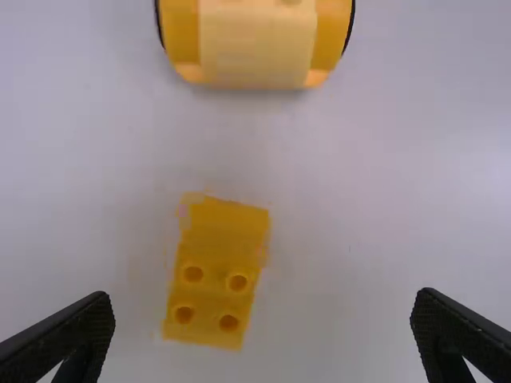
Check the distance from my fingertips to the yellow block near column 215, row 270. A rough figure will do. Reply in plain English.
Distance from the fingertips to the yellow block near column 215, row 270: 1 in.
